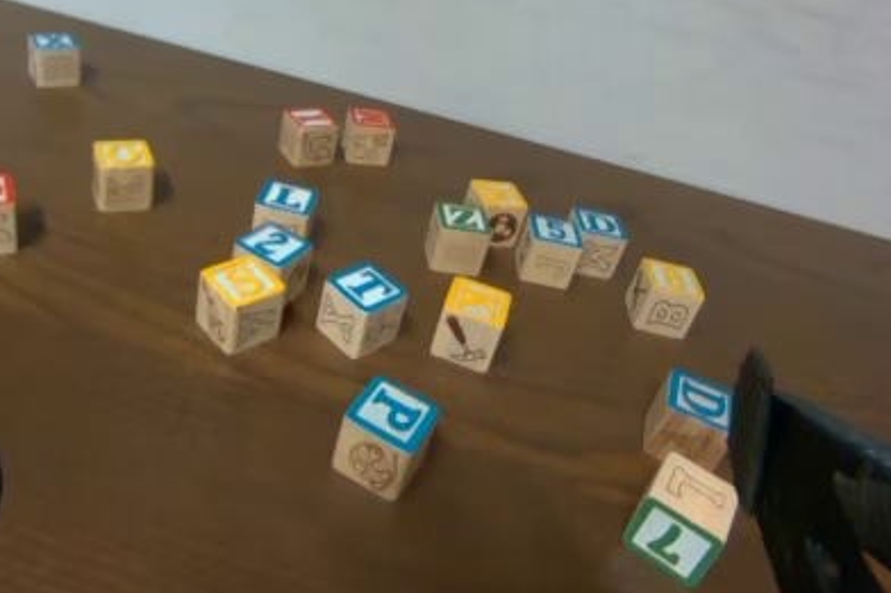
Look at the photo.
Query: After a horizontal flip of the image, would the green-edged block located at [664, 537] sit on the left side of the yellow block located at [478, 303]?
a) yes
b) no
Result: a) yes
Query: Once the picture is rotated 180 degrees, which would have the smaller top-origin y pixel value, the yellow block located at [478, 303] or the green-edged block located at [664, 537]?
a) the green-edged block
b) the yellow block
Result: a) the green-edged block
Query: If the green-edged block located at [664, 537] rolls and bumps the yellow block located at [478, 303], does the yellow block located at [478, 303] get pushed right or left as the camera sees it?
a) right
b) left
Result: b) left
